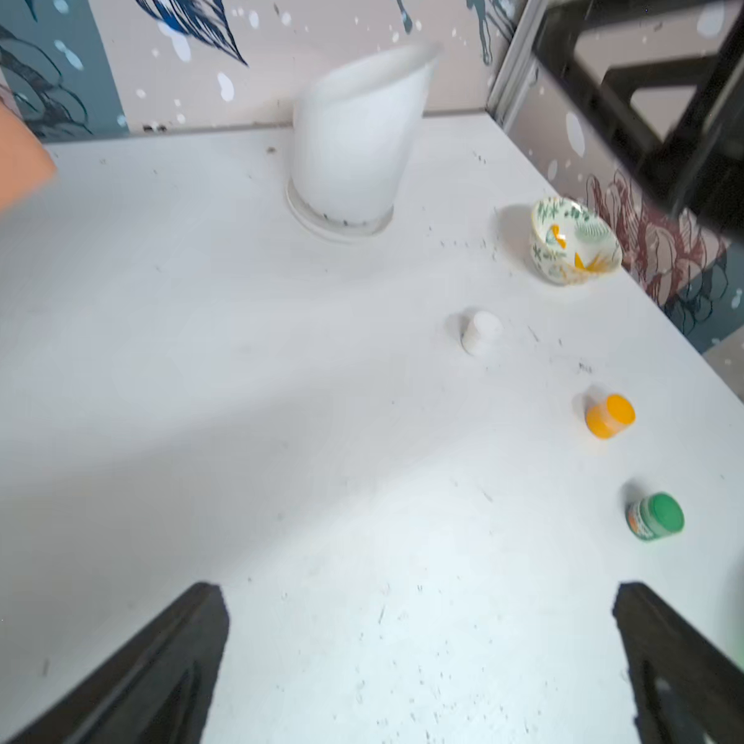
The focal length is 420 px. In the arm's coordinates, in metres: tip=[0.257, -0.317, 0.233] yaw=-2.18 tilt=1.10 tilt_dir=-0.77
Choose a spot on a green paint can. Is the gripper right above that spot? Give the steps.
Green paint can: pixel (654, 515)
Spot straight below the gripper: (317, 648)
Error right in the picture ≈ 0.270 m
Error up in the picture ≈ 0.091 m
Picture right, in the arm's axes = (cos(yaw), sin(yaw)) = (cos(-2.18), sin(-2.18)) = (-0.572, -0.820)
Picture up, in the arm's axes = (-sin(yaw), cos(yaw)) = (0.820, -0.572)
Move = error right × picture right + error up × picture up = 0.270 × (-0.572, -0.820) + 0.091 × (0.820, -0.572) = (-0.080, -0.273) m
Goal = tip + move = (0.257, -0.317) + (-0.080, -0.273) = (0.177, -0.590) m
Distance to move = √((-0.080)² + (-0.273)²) = 0.284 m
Lined up (within 0.02 m)? 0.284 ≥ 0.02, so no
